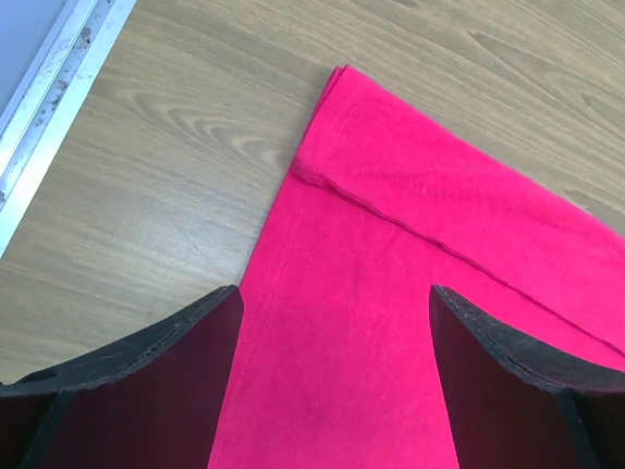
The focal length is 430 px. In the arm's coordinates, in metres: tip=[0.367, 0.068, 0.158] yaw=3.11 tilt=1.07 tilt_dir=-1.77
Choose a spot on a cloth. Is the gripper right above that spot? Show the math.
Cloth: at (390, 209)
Where the gripper would land: (279, 303)
Error right in the picture ≈ 0.079 m
Error up in the picture ≈ 0.069 m
Picture right, in the arm's axes = (cos(yaw), sin(yaw)) = (cos(3.11), sin(3.11)) = (-1.000, 0.032)
Picture up, in the arm's axes = (-sin(yaw), cos(yaw)) = (-0.032, -1.000)
Move = error right × picture right + error up × picture up = 0.079 × (-1.000, 0.032) + 0.069 × (-0.032, -1.000) = (-0.081, -0.066) m
Target = tip + move = (0.367, 0.068) + (-0.081, -0.066) = (0.286, 0.002) m
Length of the move = √((-0.081)² + (-0.066)²) = 0.104 m
Lined up (within 0.02 m)? 0.104 ≥ 0.02, so no
